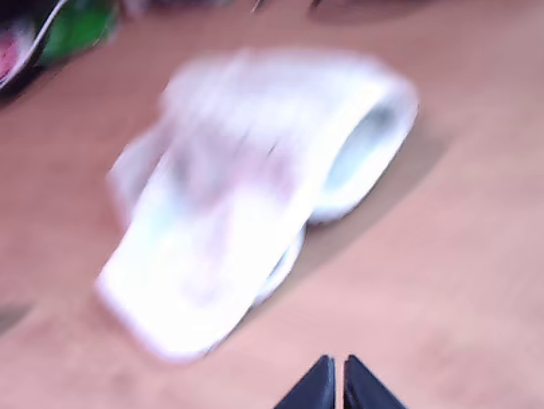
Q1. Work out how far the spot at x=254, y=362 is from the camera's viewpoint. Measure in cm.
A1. Approximately 24.8 cm

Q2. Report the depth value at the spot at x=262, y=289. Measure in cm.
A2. Approximately 27.3 cm

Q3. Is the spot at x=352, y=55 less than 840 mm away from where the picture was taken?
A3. Yes

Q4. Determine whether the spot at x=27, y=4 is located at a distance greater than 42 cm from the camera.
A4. Yes

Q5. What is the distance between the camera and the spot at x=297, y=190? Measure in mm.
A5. Approximately 280 mm

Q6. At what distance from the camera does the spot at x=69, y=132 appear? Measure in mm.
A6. Approximately 515 mm

